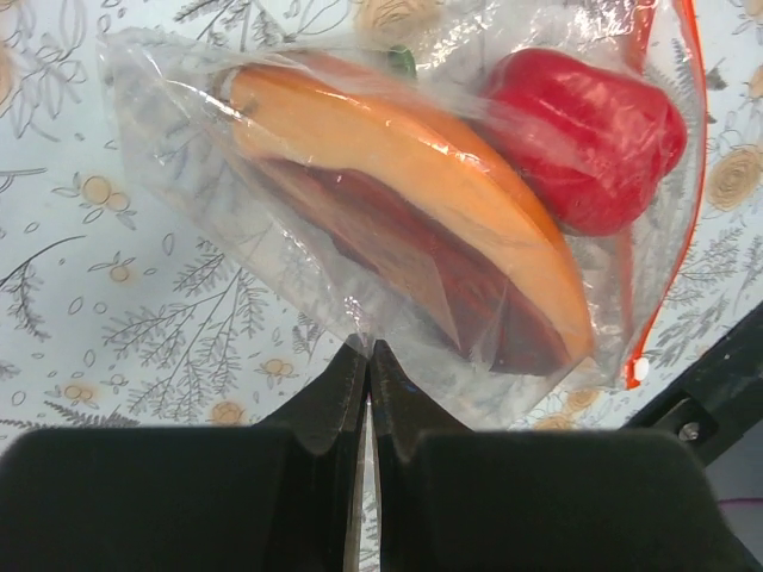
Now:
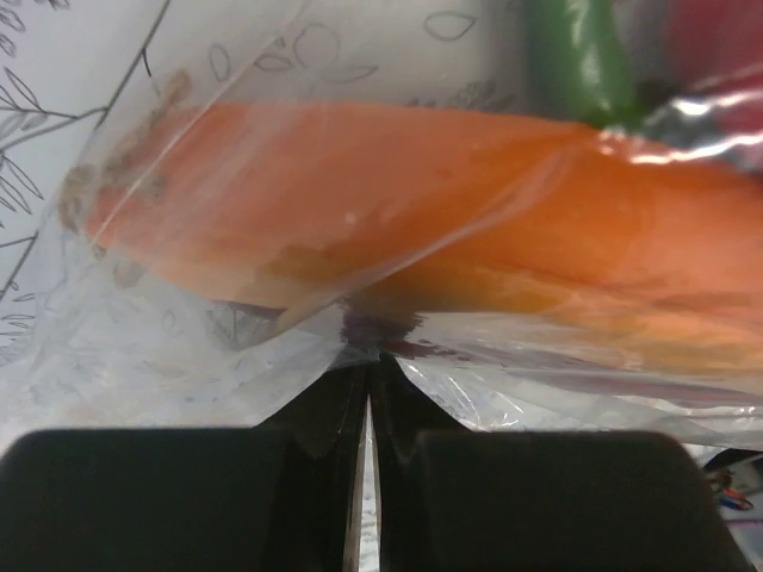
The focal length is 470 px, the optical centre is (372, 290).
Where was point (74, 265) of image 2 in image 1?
[239, 304]
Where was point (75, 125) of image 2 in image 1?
[252, 239]
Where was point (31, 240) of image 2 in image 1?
[224, 293]
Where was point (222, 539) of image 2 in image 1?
on the gripper
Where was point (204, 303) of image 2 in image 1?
[294, 321]
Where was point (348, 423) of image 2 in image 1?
on the gripper
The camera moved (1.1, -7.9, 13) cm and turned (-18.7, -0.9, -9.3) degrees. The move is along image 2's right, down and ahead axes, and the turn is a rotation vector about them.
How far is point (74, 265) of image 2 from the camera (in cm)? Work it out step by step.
Same point in image 1: (239, 304)
Lens distortion: small
Without the rotation = (239, 304) rotated by (18.7, 0.9, 9.3) degrees = (253, 125)
Parallax in x = 253 − 74 = 179 px
Pixels from centre = 253 − 372 = -119 px
Depth = (focal length × move right − pixels from centre × move ahead) ÷ parallax = (470 × 1.1 − (-119) × 13) ÷ 179 = (517 − (-1547)) ÷ 179 = 2064 ÷ 179 = 11.5 cm
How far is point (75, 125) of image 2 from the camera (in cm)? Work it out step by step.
Same point in image 1: (252, 239)
Lens distortion: small
Without the rotation = (252, 239) rotated by (18.7, 0.9, 9.3) degrees = (272, 52)
Parallax in x = 272 − 75 = 197 px
Pixels from centre = 272 − 372 = -100 px
Depth = (focal length × move right − pixels from centre × move ahead) ÷ parallax = (470 × 1.1 − (-100) × 13) ÷ 197 = (517 − (-1300)) ÷ 197 = 1817 ÷ 197 = 9.2 cm
